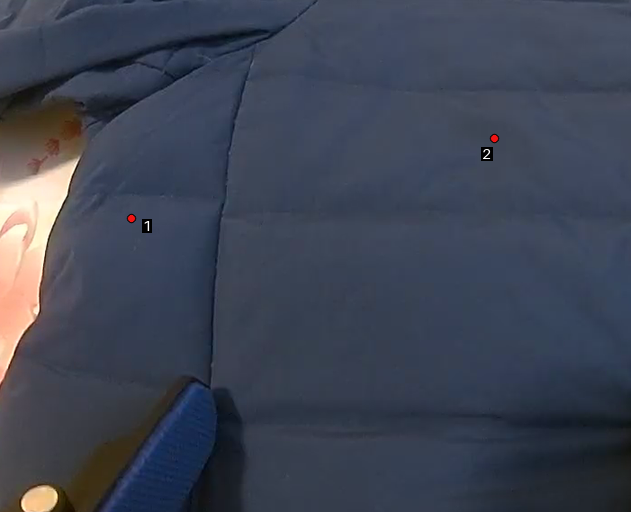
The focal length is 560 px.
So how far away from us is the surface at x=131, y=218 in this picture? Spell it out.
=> fifteen centimetres
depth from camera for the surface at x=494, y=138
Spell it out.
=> fourteen centimetres
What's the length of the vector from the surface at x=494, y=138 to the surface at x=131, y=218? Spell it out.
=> ten centimetres
